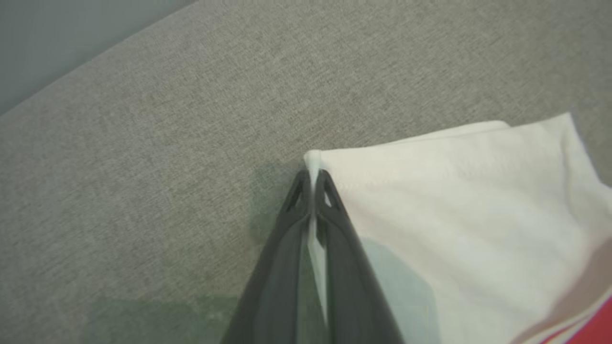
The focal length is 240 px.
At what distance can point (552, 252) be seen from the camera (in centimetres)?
10.0

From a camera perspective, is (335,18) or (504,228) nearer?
(504,228)

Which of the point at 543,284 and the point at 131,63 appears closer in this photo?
the point at 543,284

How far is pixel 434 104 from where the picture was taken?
116 mm

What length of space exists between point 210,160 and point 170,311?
6.5 cm

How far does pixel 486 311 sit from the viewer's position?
9.7cm

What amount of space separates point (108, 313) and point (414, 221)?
5.39 inches

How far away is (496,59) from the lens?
0.123 m

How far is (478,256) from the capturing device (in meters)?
0.101

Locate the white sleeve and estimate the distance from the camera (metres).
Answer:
(454,215), 0.105 metres

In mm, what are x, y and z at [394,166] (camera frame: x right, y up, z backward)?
(42, -1, -109)

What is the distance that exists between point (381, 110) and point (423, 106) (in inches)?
0.86

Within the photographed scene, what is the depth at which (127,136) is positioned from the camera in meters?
0.109

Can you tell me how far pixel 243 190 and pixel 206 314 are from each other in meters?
0.053

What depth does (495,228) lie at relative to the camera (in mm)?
103

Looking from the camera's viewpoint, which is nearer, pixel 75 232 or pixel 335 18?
pixel 75 232

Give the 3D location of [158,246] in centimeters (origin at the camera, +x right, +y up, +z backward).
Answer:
(-6.4, -3.5, -9.8)

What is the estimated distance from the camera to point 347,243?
6.7cm
